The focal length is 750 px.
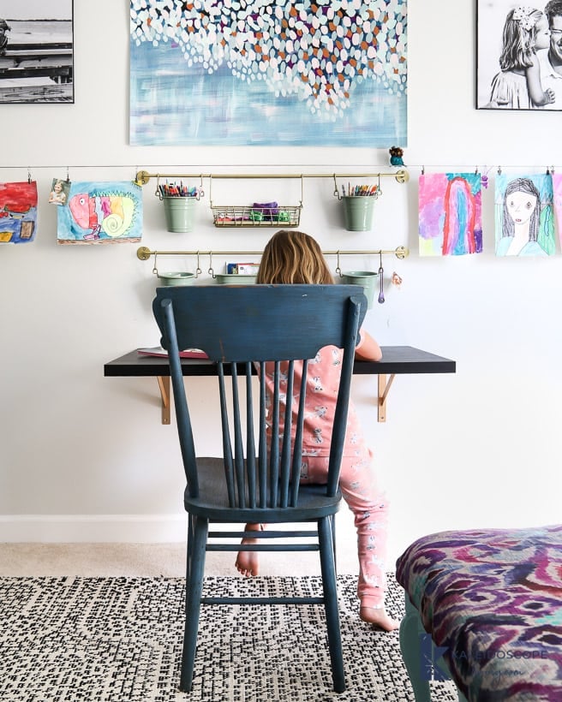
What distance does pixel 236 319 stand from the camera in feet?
4.89

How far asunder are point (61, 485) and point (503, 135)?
1.96 m

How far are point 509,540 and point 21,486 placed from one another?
1.88 meters

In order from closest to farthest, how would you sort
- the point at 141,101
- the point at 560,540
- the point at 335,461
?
1. the point at 560,540
2. the point at 335,461
3. the point at 141,101

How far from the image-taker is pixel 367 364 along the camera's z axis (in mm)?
2086

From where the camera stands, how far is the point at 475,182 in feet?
8.31

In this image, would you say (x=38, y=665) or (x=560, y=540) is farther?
(x=38, y=665)

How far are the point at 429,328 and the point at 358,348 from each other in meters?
0.68

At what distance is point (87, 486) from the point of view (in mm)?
2627

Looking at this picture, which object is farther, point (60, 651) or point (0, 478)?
point (0, 478)

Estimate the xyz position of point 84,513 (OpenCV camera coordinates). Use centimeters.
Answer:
(-69, 57, 263)

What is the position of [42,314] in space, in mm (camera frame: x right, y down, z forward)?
(-821, -125, 2574)

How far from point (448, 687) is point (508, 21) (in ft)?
6.82

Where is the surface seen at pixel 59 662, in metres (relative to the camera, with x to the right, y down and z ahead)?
(-0.52, 0.74, 1.77)

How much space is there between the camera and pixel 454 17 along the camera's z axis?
8.28ft

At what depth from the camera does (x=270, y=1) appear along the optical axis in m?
2.48

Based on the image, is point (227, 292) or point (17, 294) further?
point (17, 294)

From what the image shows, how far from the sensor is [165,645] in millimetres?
1858

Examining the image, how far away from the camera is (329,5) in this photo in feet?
8.18

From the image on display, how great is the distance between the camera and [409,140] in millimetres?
2553

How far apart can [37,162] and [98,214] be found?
0.93 ft

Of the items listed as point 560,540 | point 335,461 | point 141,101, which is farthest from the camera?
point 141,101

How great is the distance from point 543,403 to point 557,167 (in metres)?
0.83
